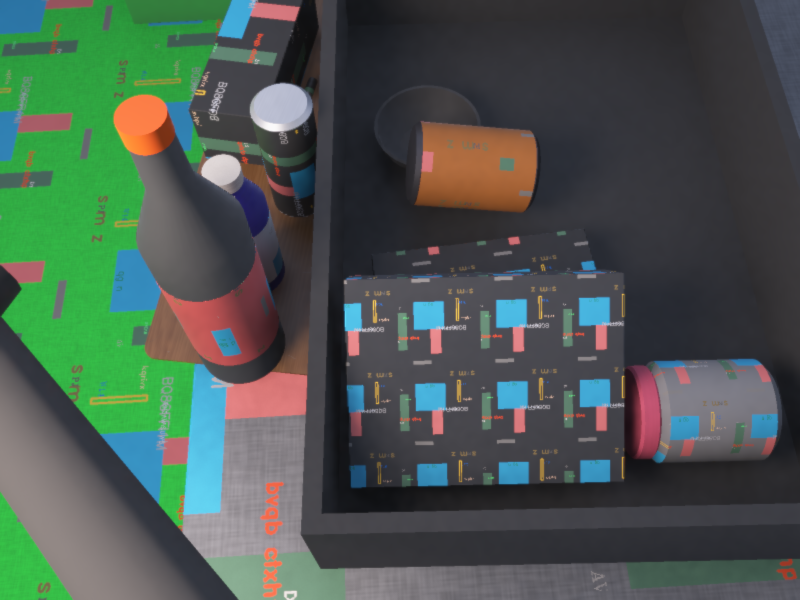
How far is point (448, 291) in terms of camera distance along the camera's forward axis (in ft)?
1.930

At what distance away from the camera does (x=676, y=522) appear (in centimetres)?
51.6

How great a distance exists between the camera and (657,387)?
0.607 m

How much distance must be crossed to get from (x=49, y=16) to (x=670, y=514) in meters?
1.933

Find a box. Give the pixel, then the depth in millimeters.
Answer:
(485, 378), 594 millimeters

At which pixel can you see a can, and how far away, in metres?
(287, 146), 0.683 metres

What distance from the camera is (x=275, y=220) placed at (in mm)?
780

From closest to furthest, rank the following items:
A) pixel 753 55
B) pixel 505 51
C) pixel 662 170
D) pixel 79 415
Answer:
pixel 79 415, pixel 753 55, pixel 662 170, pixel 505 51

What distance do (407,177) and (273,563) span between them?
0.354 m

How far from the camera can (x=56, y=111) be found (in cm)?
179.2

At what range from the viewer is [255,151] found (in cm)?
79.3

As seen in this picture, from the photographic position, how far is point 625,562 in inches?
24.41

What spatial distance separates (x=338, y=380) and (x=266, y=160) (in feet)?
0.678

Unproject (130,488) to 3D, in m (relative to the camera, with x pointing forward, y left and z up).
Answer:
(0.373, 0.125, -0.088)

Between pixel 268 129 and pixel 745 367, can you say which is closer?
pixel 745 367

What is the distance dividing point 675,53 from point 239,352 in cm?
57.4

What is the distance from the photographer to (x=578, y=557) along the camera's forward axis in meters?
0.599

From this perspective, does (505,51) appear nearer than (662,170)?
No

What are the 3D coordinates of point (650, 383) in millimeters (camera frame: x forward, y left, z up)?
(607, -190, -63)
